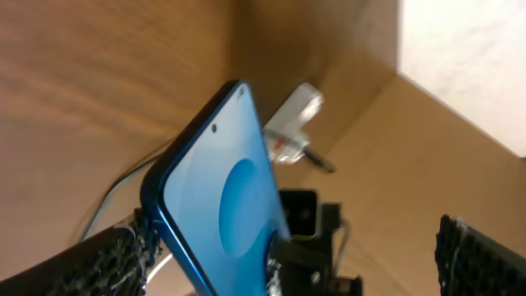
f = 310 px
Q1. Say whether the arm needs to shift left or right to align with the phone at pixel (210,200). Reply in plain English.
A1. Measured against the claw, the phone at pixel (210,200) lies left.

Q2. What depth does the camera see the phone at pixel (210,200) at? Round it. Reply in plain English.
A2. The phone at pixel (210,200) sits 4 inches from the camera.

